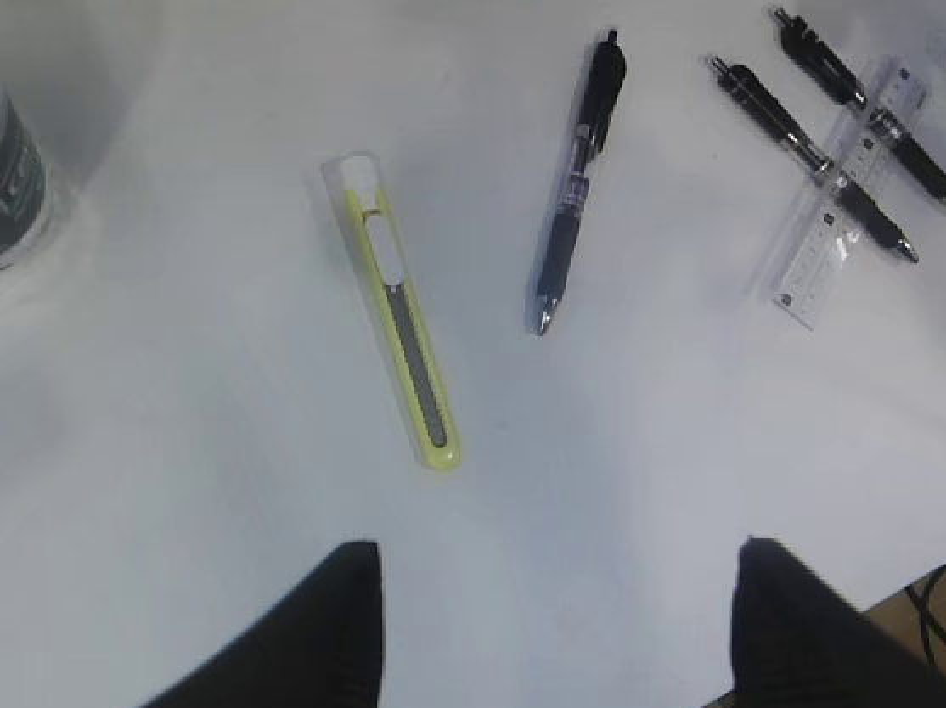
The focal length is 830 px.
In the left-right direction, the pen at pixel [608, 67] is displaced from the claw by 2.4cm right.
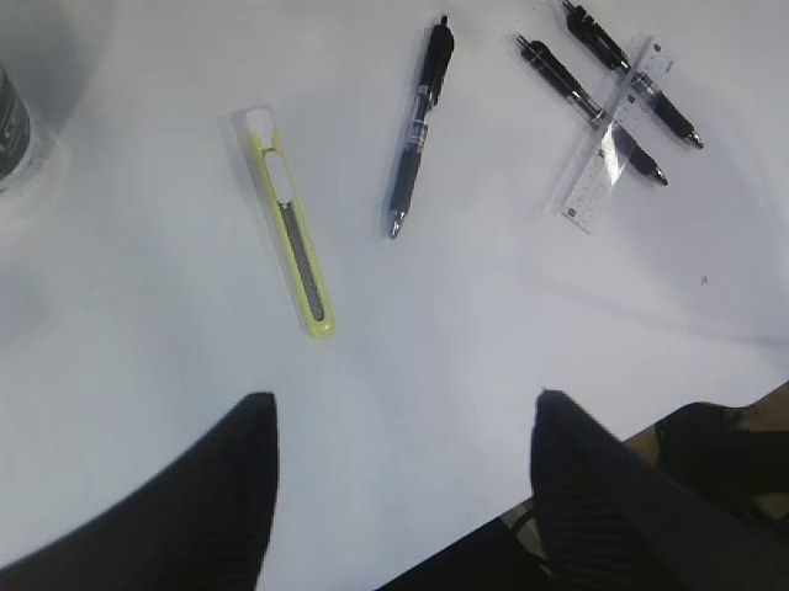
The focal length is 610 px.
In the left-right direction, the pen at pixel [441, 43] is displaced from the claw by 2.4cm right.
